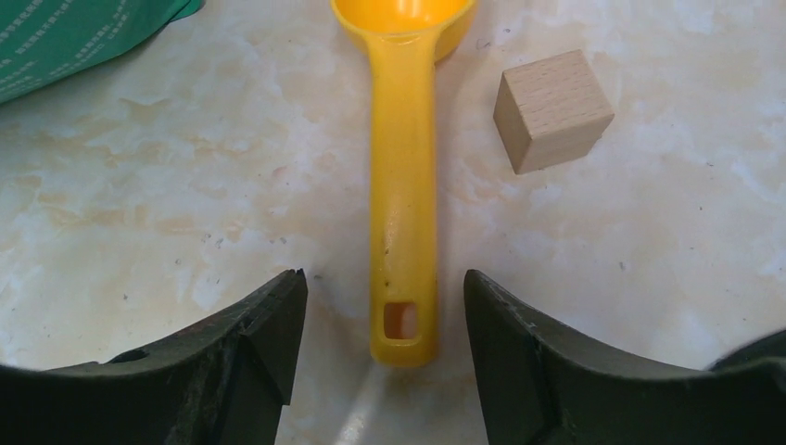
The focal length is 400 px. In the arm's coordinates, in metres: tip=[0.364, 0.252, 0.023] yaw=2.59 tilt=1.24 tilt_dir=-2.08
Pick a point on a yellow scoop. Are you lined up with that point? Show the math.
Yellow scoop: at (399, 50)
Where the gripper would land if lowered straight down: (382, 280)
Offset right in the image ≈ 0.010 m
Offset up in the image ≈ 0.075 m
Image right, in the arm's axes = (cos(yaw), sin(yaw)) = (cos(2.59), sin(2.59)) = (-0.852, 0.524)
Image up, in the arm's axes = (-sin(yaw), cos(yaw)) = (-0.524, -0.852)
Move = offset right × image right + offset up × image up = 0.010 × (-0.852, 0.524) + 0.075 × (-0.524, -0.852) = (-0.048, -0.059) m
Target = tip + move = (0.364, 0.252) + (-0.048, -0.059) = (0.316, 0.193) m
Distance to move = √((-0.048)² + (-0.059)²) = 0.076 m
Lined up (within 0.02 m)? 0.076 ≥ 0.02, so no
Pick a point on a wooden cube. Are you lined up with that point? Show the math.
Wooden cube: at (552, 110)
Where the gripper would land if lowered straight down: (382, 280)
Offset right in the image ≈ 0.063 m
Offset up in the image ≈ 0.053 m
Image right, in the arm's axes = (cos(yaw), sin(yaw)) = (cos(2.59), sin(2.59)) = (-0.852, 0.524)
Image up, in the arm's axes = (-sin(yaw), cos(yaw)) = (-0.524, -0.852)
Move = offset right × image right + offset up × image up = 0.063 × (-0.852, 0.524) + 0.053 × (-0.524, -0.852) = (-0.081, -0.012) m
Target = tip + move = (0.364, 0.252) + (-0.081, -0.012) = (0.283, 0.240) m
Distance to move = √((-0.081)² + (-0.012)²) = 0.082 m
Lined up (within 0.02 m)? 0.082 ≥ 0.02, so no
